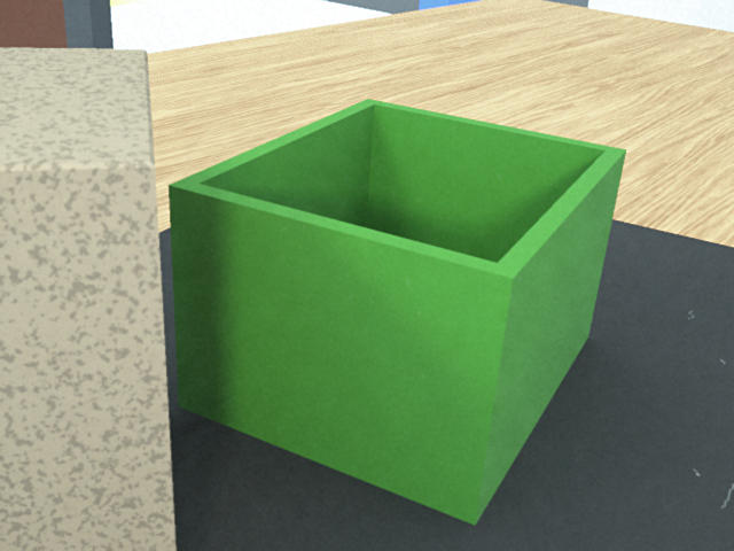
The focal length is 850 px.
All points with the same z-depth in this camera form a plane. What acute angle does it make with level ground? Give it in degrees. 64°
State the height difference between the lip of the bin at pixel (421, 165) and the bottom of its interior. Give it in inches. 3 inches
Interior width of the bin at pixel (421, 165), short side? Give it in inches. 4 inches
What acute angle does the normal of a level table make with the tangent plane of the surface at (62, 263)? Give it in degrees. 0°
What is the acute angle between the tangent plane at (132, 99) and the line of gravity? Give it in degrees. 90°
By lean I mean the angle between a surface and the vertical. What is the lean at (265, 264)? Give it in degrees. 0°
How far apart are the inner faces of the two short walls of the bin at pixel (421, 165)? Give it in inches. 5 inches
